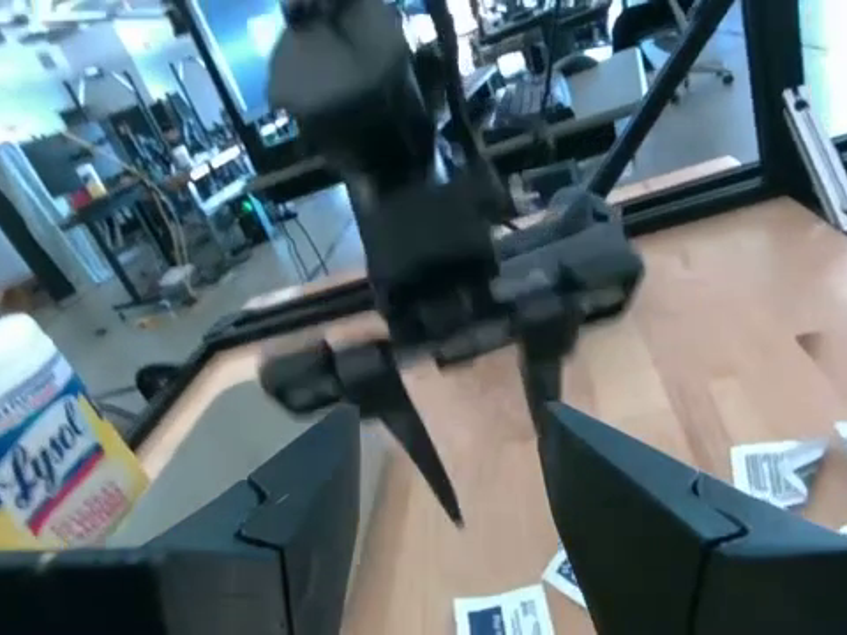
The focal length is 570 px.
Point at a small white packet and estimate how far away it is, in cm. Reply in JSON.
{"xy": [523, 609], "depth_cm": 30.0}
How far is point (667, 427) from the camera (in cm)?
37.5
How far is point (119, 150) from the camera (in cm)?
461.8
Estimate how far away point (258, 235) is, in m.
5.101
